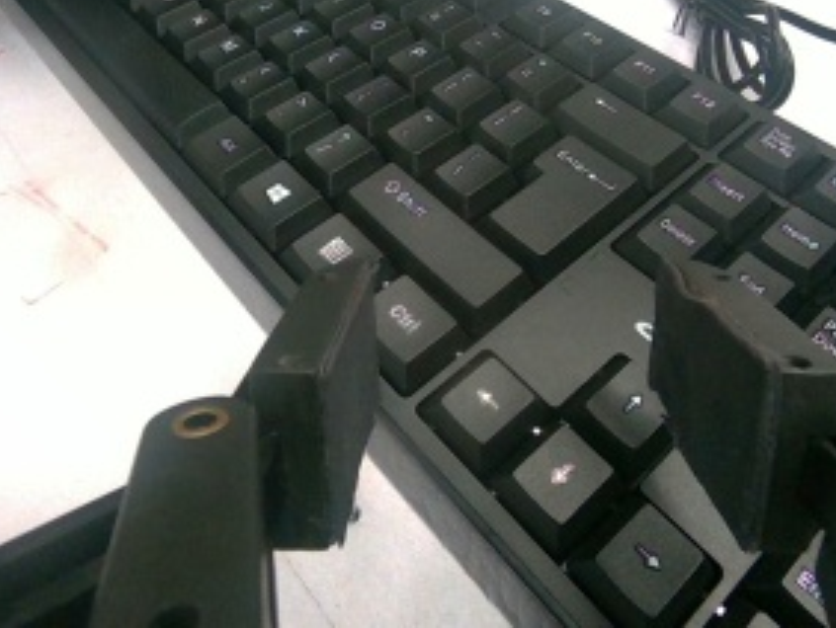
### Tell me the width of the Shift key seen at (469,276) in the real world. Use mm. Answer in a sentence.
Width-wise, the Shift key seen at (469,276) comes in at 17 mm.

### which one closer to camera, the keyboard or the Ctrl key seen at (419,330)? Answer in a sentence.
Of the keyboard and the Ctrl key seen at (419,330), the camera is closer to the Ctrl key.

### How far from the camera would you say the Shift key seen at (469,276) is? Use mm. Answer in a sentence.
From where the picture was taken, the Shift key seen at (469,276) is about 137 mm away.

### Judging from the image, how far is the Shift key seen at (469,276) from the keyboard seen at (386,111)? Use mm. Answer in a sentence.
Measured point to point, the Shift key seen at (469,276) and the keyboard seen at (386,111) are 57 mm apart.

